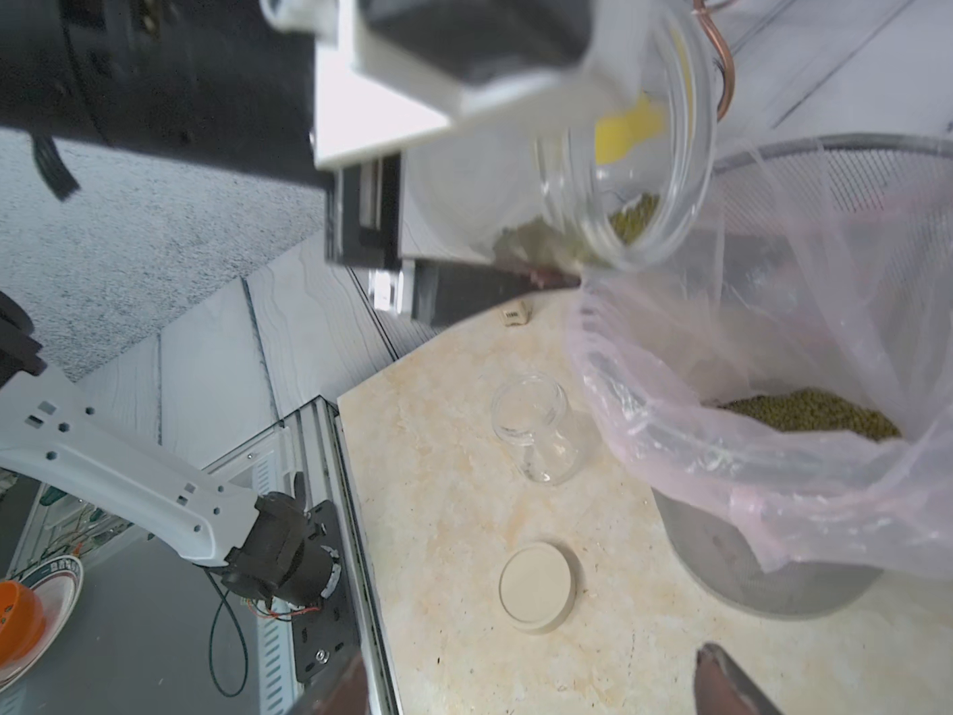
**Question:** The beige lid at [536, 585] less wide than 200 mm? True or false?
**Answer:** true

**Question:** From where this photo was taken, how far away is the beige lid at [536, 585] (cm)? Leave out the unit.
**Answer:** 44.2

